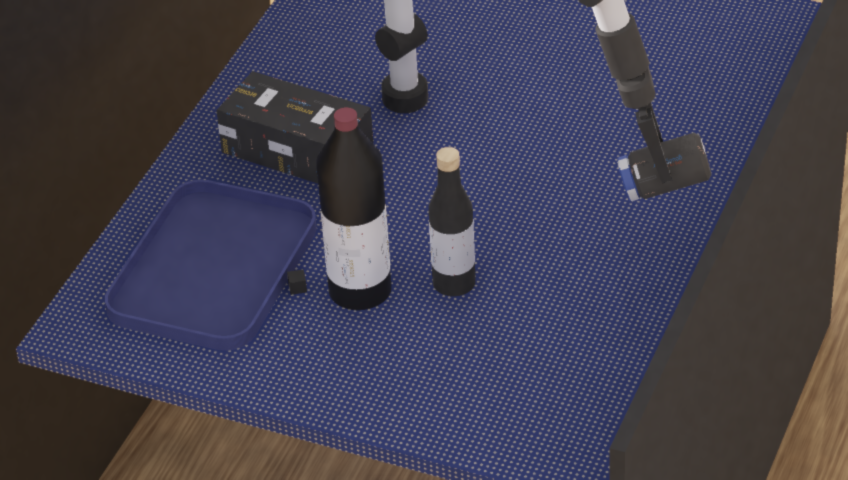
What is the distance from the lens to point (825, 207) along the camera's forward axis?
157.44 inches

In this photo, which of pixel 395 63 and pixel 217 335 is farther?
pixel 395 63

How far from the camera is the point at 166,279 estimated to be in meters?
3.461

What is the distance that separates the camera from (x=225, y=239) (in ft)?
11.541

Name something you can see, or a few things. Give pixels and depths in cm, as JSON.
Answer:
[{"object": "jar", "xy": [679, 163], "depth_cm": 331.2}]

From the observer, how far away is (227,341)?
3344 millimetres

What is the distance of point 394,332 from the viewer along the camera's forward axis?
336.6 cm

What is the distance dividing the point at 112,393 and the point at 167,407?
16.7 centimetres

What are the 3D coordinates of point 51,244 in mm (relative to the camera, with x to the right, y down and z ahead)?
(-568, 7, 3768)

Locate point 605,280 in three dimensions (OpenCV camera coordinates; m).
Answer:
(0.251, 0.056, 3.424)

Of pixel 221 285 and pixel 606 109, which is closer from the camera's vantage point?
pixel 221 285

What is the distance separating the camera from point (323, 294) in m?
3.428

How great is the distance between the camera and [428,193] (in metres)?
3.577

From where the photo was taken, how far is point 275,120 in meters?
3.585

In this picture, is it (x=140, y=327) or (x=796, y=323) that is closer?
(x=140, y=327)

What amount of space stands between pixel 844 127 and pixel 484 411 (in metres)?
1.041

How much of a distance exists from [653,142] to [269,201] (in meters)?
0.612

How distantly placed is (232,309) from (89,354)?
20.6cm
